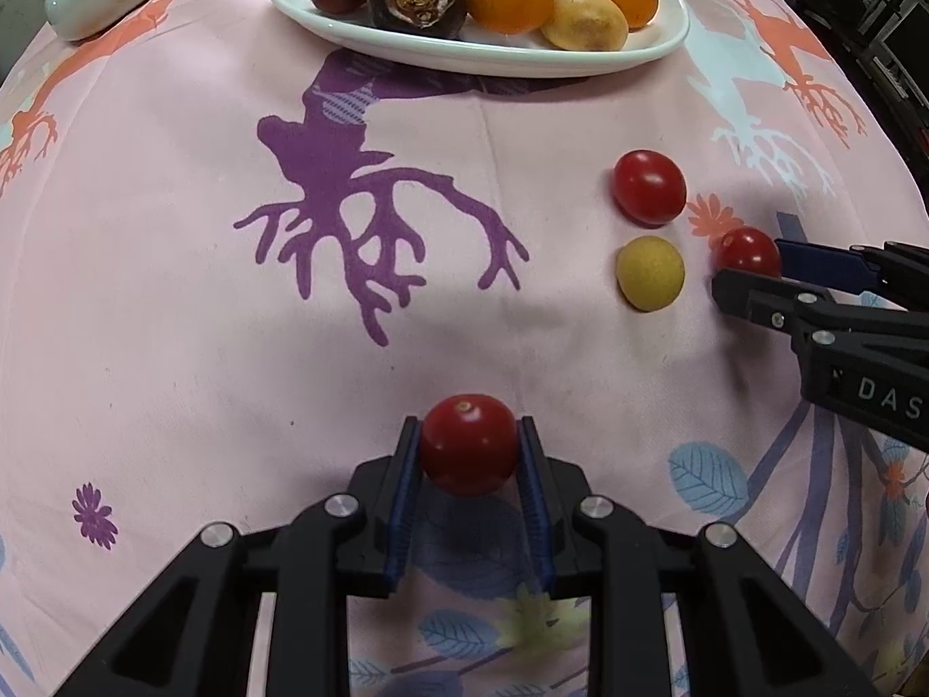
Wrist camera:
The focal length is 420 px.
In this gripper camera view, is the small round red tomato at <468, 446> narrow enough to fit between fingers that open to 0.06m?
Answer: Yes.
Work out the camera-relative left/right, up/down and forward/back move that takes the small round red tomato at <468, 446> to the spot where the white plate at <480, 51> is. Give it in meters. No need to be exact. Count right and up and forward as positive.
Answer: [0.00, 0.14, 0.03]
